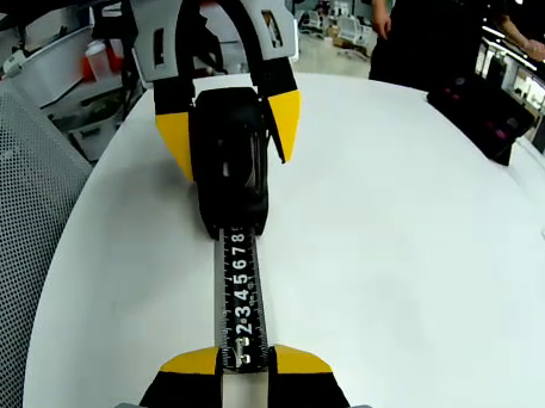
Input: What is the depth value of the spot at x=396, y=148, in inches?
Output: roughly 10.7 in
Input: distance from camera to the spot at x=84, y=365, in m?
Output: roughly 0.097 m
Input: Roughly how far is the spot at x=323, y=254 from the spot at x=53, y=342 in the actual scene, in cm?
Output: roughly 20.0 cm
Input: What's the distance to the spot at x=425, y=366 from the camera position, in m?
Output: roughly 0.111 m
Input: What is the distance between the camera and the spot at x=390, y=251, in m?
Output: roughly 0.171 m
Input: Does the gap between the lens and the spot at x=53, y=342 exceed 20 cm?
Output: no
